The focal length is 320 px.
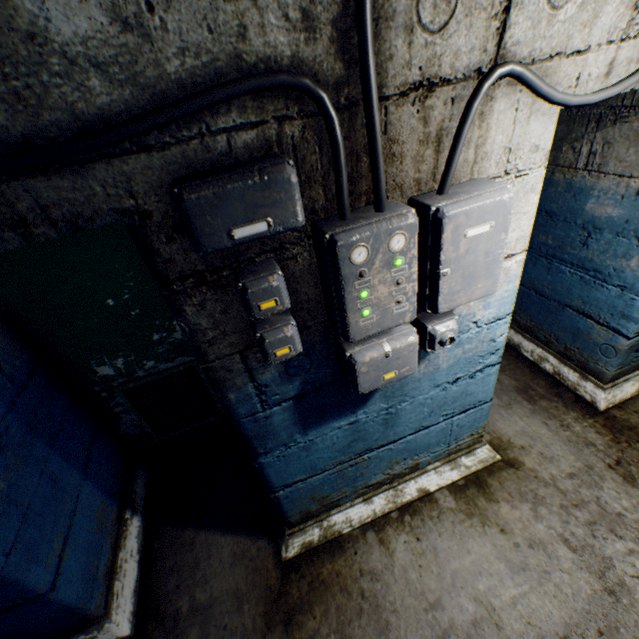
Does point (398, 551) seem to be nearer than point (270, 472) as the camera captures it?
No

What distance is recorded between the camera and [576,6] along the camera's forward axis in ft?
2.90

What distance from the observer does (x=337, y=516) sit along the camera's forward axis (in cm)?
203

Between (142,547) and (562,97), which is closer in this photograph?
(562,97)

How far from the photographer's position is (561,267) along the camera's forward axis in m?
2.42

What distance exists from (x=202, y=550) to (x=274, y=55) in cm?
262

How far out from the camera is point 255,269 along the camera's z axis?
3.18ft

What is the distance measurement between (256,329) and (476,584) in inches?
75.3

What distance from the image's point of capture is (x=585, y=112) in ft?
6.39

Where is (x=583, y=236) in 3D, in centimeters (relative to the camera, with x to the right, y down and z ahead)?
(181, -57, 219)

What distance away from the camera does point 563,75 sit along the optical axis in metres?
1.01

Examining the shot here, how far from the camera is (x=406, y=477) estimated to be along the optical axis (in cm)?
210

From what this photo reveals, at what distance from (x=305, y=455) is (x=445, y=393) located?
0.83 meters

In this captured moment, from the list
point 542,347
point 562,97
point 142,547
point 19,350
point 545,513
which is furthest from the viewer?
point 542,347

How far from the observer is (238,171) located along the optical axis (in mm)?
742

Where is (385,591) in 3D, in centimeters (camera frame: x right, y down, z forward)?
(37, 153, 179)

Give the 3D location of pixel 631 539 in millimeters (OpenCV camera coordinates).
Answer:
(1754, 1237, 1796)

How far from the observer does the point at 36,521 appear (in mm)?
1569

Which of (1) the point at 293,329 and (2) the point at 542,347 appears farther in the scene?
(2) the point at 542,347

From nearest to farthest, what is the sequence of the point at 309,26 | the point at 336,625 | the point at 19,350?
the point at 309,26, the point at 336,625, the point at 19,350

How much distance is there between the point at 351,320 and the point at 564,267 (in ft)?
7.34

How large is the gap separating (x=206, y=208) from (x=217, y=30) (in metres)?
0.36

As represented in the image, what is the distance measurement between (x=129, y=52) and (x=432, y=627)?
2.54 meters
